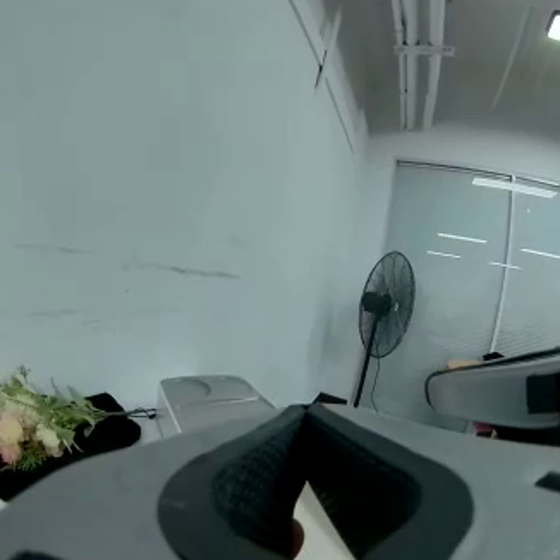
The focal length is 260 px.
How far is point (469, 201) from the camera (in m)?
1.995
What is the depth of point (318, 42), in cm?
101.3
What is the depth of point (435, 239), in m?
2.093
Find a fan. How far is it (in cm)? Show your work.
Location: (387, 301)
Endpoints: (359, 326), (403, 332)
Apparent size = sqrt((403 - 359)**2 + (332 - 326)**2) = 44 px
Physical size ~ 34.7 cm
Distance from the camera = focal length * physical size / apparent size = 260 * 34.7 / 44 = 205.0 cm
